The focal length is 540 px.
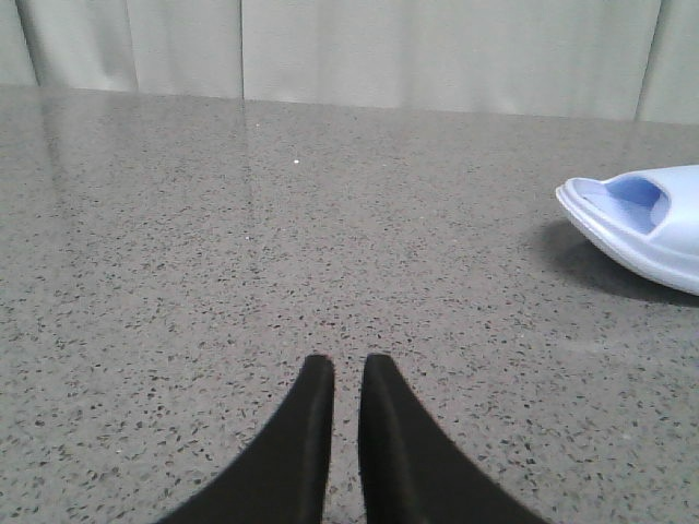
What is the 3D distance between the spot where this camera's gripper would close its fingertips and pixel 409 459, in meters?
0.041

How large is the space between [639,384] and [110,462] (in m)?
0.204

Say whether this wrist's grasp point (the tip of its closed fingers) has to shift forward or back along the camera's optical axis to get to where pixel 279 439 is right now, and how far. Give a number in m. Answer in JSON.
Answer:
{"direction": "back", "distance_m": 0.038}

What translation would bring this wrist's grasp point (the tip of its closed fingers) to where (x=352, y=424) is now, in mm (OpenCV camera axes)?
(1, 35, 83)

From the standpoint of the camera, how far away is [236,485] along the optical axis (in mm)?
67

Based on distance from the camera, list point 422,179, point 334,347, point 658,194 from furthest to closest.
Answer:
1. point 422,179
2. point 658,194
3. point 334,347

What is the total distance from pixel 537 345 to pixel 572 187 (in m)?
0.102

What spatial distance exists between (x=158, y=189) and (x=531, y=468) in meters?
0.298

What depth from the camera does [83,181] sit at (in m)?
0.386

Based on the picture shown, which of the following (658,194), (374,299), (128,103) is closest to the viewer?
(374,299)

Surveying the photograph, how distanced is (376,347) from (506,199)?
19.8 centimetres

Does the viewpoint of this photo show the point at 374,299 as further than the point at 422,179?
No

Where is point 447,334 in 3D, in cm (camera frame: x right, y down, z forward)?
(4.4, 4.3, 24.7)

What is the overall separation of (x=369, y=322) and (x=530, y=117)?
426 mm

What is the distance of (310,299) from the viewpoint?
266 mm

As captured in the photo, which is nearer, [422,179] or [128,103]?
[422,179]

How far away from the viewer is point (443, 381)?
0.723 feet

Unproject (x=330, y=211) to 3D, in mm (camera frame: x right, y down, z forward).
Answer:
(-13, -19, 358)

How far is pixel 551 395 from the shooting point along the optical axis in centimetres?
21.6

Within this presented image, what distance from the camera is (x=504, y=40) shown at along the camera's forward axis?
57.0cm

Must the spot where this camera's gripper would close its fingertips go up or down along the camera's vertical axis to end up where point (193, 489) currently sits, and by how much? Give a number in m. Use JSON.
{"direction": "down", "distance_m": 0.046}

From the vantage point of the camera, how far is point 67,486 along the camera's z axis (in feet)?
0.563

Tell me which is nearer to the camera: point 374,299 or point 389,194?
point 374,299

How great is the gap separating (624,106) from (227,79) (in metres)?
0.434

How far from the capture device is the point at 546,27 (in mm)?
561

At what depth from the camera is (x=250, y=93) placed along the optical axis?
599mm

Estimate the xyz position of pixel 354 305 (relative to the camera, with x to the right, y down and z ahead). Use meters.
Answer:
(0.002, 0.032, 0.264)
